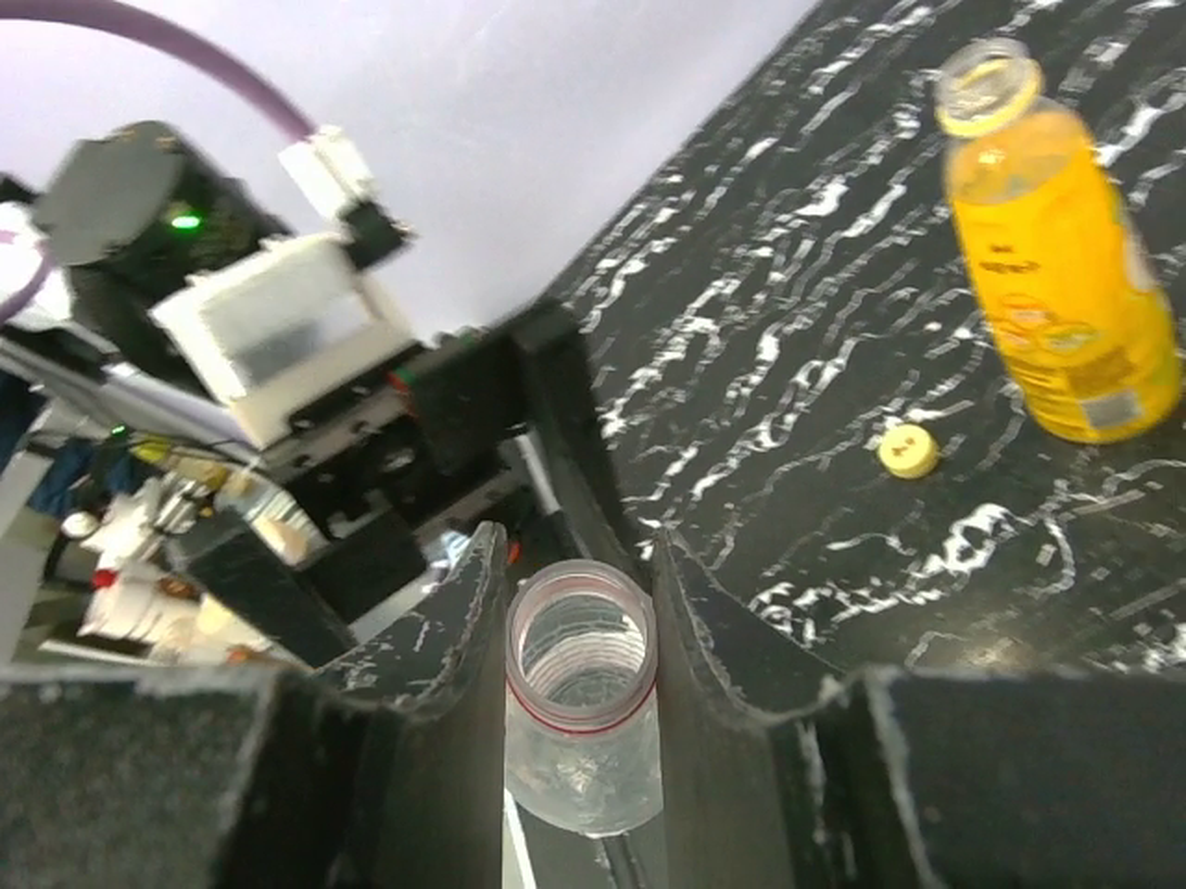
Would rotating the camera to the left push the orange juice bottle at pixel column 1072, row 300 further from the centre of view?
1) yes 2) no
1

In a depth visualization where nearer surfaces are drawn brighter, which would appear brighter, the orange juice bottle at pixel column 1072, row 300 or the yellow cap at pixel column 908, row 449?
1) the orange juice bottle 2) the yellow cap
1

